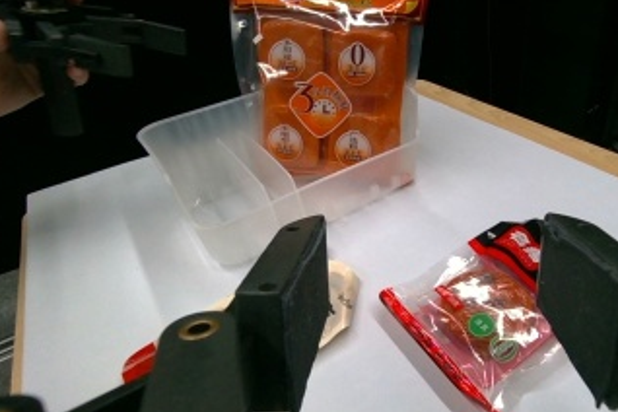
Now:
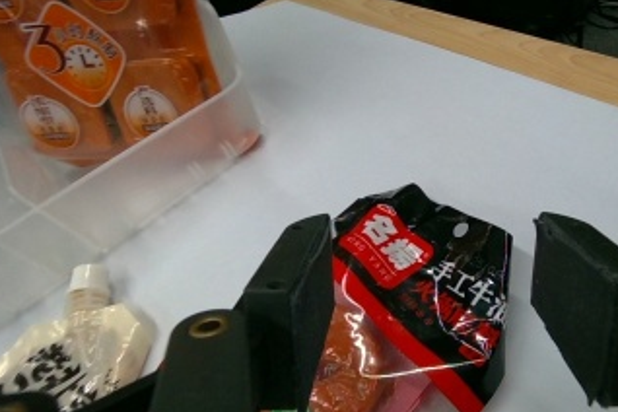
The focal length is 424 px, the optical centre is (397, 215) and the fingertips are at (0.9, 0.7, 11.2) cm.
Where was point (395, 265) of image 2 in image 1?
[532, 259]
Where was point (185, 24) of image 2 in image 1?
[395, 98]
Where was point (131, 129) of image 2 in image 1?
[336, 155]
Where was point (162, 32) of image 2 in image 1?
[380, 100]
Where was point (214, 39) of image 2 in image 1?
[406, 111]
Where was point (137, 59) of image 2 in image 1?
[357, 113]
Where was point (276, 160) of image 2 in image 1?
[425, 194]
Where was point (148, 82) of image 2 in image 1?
[359, 128]
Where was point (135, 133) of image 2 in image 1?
[337, 158]
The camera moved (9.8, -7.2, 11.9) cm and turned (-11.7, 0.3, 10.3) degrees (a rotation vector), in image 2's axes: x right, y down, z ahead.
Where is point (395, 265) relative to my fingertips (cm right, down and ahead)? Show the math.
Same point in image 1: (532, 259)
Lens distortion: small
Corrected for the turn = (532, 259) rotated by (11.7, -0.3, -10.3) degrees = (528, 148)
Parallax in x = 528 - 395 = 133 px
Pixels from centre = 528 - 397 = 131 px
Depth = (focal length * move right - pixels from centre * move ahead) / parallax = (424 * 9.8 - 131 * 11.9) / 133 = (4155.2 - 1558.9) / 133 = 2596.3 / 133 = 19.5 cm
Right of the camera = (x - centre x) * depth / focal length = (395 - 397) * 19.5 / 424 = -0.1 cm
Down from the camera = (y - centre y) * depth / focal length = (265 - 215) * 19.5 / 424 = 2.3 cm
From the fingertips = (right, down, depth) - fingertips = (-0.1, 2.3, 19.5) - (0.9, 0.7, 11.2) = (-1.0, 1.6, 8.3) cm
Between the fingers? no
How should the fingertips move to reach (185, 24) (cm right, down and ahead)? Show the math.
Same point in image 1: (395, 98)
Lens distortion: small
Corrected for the turn = (395, 98) rotated by (11.7, -0.3, -10.3) degrees = (362, 1)
Parallax in x = 362 - 185 = 177 px
Pixels from centre = 362 - 397 = -35 px
Depth = (focal length * move right - pixels from centre * move ahead) / parallax = (424 * 9.8 - (-35) * 11.9) / 177 = (4155.2 - (-416.5)) / 177 = 4571.7 / 177 = 25.8 cm
Right of the camera ≈ -13.0 cm
Down from the camera ≈ -11.8 cm
From the fingertips = (right, down, depth) - fingertips = (-13.0, -11.8, 25.8) - (0.9, 0.7, 11.2) = (-13.9, -12.5, 14.6) cm
Between the fingers? no
